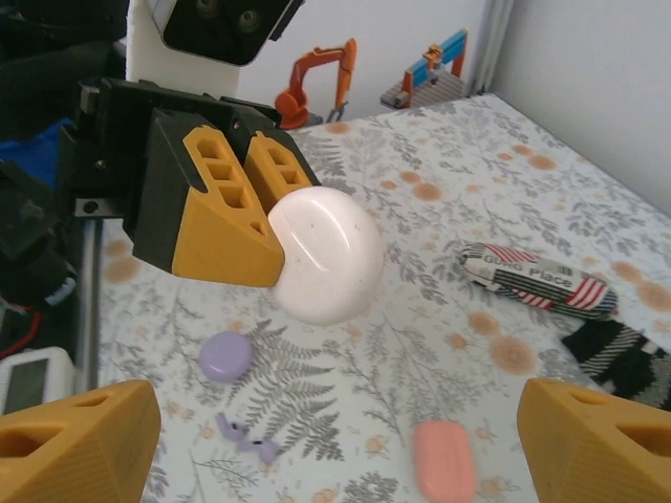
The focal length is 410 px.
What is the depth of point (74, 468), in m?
0.066
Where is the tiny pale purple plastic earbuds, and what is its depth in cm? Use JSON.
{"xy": [249, 437], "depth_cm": 34.9}
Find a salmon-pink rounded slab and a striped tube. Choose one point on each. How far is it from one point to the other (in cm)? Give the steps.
Salmon-pink rounded slab: at (446, 460), depth ~ 31.6 cm
Striped tube: at (536, 282), depth ~ 42.6 cm
Offset across the image ~ 17.8 cm
Depth offset = 42.6 - 31.6 = 11.0 cm
Distance = sqrt(offset across the image**2 + depth offset**2) = sqrt(17.8**2 + 11.0**2) = 20.9 cm
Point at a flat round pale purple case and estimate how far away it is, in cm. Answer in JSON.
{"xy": [224, 356], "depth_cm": 38.8}
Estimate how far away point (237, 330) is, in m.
0.423
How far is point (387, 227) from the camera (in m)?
0.532
